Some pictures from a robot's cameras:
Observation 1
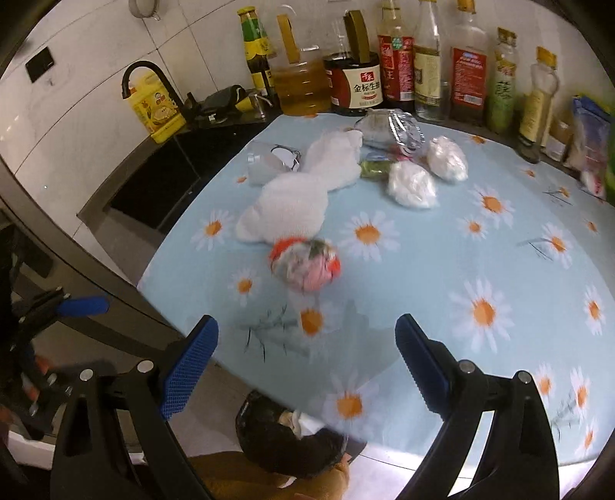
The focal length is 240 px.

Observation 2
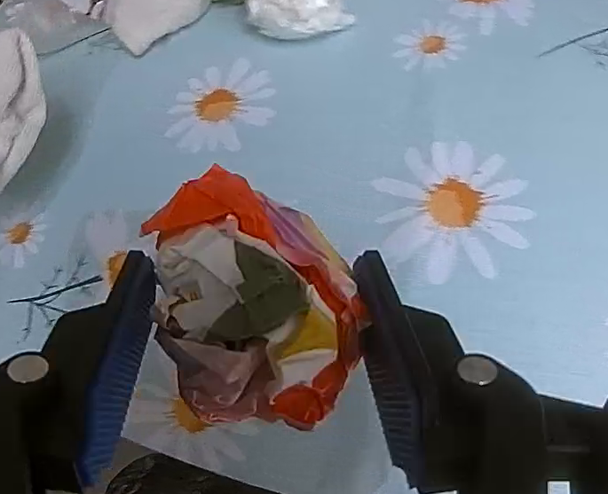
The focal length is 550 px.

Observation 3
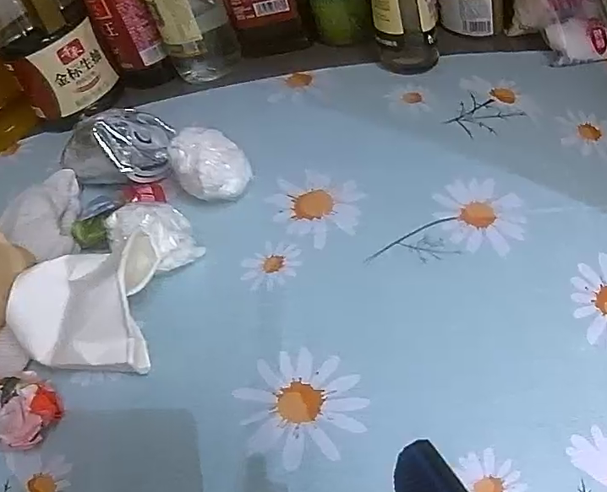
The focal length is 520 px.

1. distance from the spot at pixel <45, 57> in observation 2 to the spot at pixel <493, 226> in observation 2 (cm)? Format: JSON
{"estimate_cm": 31.0}
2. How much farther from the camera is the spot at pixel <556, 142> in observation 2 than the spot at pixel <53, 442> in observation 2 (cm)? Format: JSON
{"estimate_cm": 15.0}
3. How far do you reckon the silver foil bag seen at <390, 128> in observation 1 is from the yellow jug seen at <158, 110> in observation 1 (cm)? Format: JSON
{"estimate_cm": 67.4}
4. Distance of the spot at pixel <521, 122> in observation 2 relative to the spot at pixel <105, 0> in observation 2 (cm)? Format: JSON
{"estimate_cm": 28.0}
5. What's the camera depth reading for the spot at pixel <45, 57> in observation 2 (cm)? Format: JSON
{"estimate_cm": 33.5}
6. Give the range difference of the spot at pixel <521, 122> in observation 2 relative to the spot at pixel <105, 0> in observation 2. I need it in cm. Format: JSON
{"estimate_cm": -10.0}
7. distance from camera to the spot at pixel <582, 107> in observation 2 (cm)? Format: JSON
{"estimate_cm": 22.3}
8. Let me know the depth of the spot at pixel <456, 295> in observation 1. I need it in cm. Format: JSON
{"estimate_cm": 16.8}
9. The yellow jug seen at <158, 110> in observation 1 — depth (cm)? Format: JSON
{"estimate_cm": 51.3}
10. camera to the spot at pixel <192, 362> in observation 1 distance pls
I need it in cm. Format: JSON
{"estimate_cm": 8.1}
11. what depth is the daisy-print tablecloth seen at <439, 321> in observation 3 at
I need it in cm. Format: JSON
{"estimate_cm": 26.8}
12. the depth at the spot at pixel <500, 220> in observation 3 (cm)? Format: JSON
{"estimate_cm": 30.4}
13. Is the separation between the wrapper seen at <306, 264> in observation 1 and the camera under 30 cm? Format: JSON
{"estimate": true}
